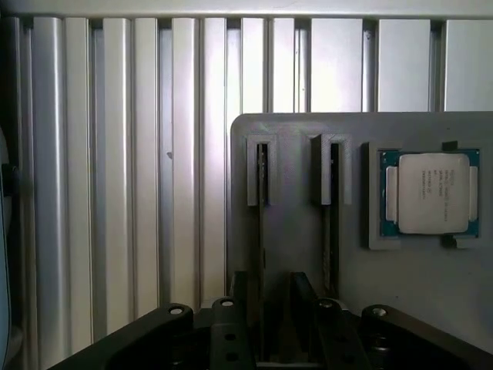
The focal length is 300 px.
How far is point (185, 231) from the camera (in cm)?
18.3
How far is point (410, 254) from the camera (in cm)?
17.2
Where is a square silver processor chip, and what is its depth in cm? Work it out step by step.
Pixel: (434, 179)
Edge pixels: (433, 153), (433, 233)
Apparent span = 233 − 153 = 80 px
Real span ≈ 4.2 cm
Depth = focal length × real span / apparent span = 300 × 4.2 / 80 = 15.8 cm
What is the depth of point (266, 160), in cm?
15.2
